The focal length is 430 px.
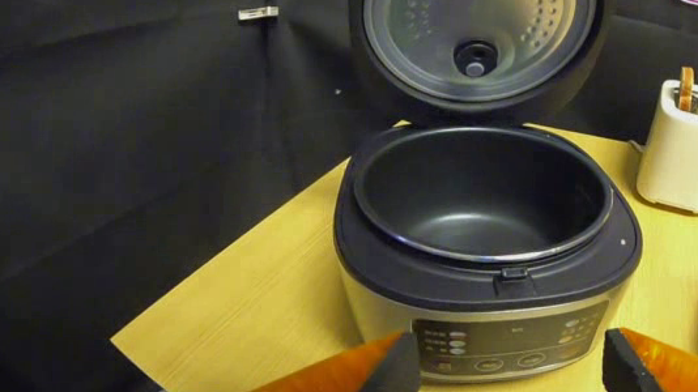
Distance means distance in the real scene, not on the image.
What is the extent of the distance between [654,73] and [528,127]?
1.584 feet

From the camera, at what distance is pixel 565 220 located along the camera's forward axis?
14.00 inches

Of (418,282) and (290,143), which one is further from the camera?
(290,143)

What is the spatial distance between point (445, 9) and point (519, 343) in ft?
1.028

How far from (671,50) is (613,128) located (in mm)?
225

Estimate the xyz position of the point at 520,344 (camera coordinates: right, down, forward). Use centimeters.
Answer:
(10.5, 11.6, 24.8)

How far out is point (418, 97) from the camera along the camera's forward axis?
1.273ft

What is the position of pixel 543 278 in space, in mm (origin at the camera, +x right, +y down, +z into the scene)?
(115, 61, 233)

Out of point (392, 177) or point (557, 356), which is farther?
point (392, 177)

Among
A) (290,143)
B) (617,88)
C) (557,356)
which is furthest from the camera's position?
(290,143)

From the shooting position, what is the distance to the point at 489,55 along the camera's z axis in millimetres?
350

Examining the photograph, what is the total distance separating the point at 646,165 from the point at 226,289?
0.591 metres

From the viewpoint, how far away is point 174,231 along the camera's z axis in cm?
91.0

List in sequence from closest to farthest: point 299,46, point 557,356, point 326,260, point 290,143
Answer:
point 557,356 < point 326,260 < point 299,46 < point 290,143

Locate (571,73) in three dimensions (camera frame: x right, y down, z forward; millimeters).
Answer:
(209, -135, 342)

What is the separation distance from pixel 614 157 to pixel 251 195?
866 millimetres

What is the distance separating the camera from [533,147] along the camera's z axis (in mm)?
367

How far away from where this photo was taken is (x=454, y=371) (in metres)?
0.279

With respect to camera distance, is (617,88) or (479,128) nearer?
(479,128)

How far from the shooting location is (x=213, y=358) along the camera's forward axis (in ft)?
1.207

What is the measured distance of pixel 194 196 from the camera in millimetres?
938

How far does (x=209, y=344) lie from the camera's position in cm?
38.4

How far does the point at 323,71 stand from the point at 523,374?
880 mm
